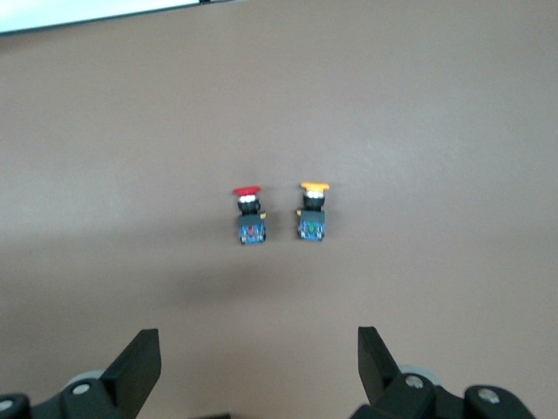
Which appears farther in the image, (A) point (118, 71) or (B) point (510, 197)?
(A) point (118, 71)

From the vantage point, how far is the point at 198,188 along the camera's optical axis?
0.489 m

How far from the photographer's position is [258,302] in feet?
1.616

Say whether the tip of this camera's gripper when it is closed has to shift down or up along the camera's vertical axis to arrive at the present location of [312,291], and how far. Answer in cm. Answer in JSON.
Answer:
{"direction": "down", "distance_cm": 5.7}

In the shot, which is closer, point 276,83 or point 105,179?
point 276,83

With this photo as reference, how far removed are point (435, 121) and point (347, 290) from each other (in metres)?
0.262

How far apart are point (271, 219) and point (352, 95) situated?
20.5 cm

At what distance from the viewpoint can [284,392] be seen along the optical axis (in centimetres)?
49.8

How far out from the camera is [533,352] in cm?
46.4

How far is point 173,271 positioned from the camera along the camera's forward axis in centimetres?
50.0

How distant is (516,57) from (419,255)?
291 mm

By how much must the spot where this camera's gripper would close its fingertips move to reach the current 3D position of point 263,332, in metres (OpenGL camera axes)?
(-0.015, -0.118, -0.331)

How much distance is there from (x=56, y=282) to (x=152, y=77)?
34.5 cm

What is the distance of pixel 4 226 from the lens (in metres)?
0.517

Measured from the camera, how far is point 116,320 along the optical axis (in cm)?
51.2

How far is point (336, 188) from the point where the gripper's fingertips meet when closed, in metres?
0.334

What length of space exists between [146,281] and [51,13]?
1.328 feet

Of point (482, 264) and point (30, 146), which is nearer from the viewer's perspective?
point (482, 264)

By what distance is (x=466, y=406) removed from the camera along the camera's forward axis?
0.096 meters

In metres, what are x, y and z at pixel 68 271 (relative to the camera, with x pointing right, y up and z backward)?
(-0.326, -0.094, -0.513)

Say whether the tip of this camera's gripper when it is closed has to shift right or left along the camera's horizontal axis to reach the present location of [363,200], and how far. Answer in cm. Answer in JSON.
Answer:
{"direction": "right", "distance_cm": 12.5}

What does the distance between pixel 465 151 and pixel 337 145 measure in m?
0.172

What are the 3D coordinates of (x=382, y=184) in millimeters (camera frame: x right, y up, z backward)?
(140, 36, -467)

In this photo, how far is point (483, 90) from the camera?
17.60 inches

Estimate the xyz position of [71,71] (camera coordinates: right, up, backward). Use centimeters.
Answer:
(-31.0, 20.6, -49.3)
